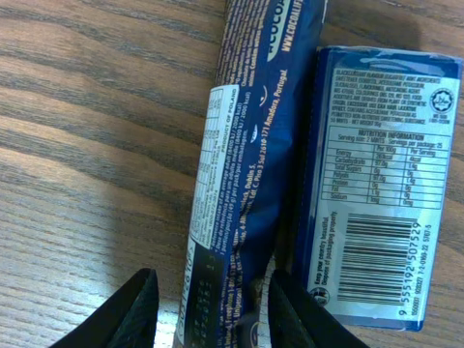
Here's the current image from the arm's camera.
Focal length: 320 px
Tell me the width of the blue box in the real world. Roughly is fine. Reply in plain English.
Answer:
The physical width of the blue box comes out to 4 centimetres.
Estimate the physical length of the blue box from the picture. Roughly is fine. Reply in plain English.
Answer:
Along its longest axis, the blue box measures 8 centimetres.
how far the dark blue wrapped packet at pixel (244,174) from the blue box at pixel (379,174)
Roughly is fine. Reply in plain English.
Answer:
Between the dark blue wrapped packet and the blue box, the distance is 4 centimetres.
